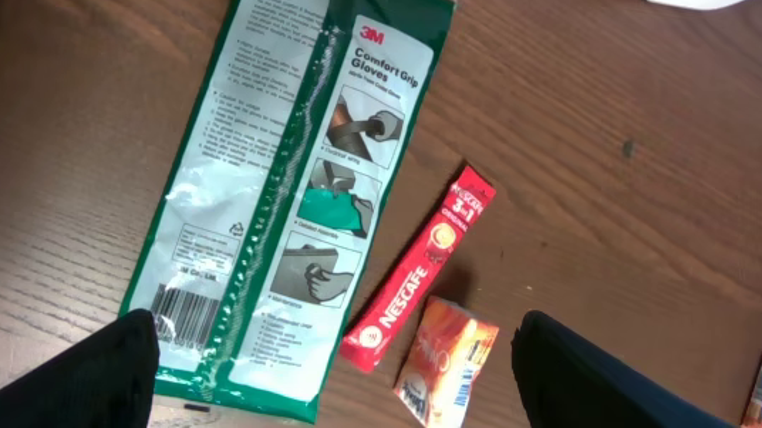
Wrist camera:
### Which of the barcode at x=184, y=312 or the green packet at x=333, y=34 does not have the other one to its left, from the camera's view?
the barcode

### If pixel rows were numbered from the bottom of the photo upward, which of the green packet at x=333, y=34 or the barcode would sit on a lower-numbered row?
the barcode

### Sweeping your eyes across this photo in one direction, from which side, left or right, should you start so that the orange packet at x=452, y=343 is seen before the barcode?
right

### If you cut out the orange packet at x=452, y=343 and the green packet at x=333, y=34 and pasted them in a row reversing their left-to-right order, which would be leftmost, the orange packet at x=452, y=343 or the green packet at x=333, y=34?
the orange packet

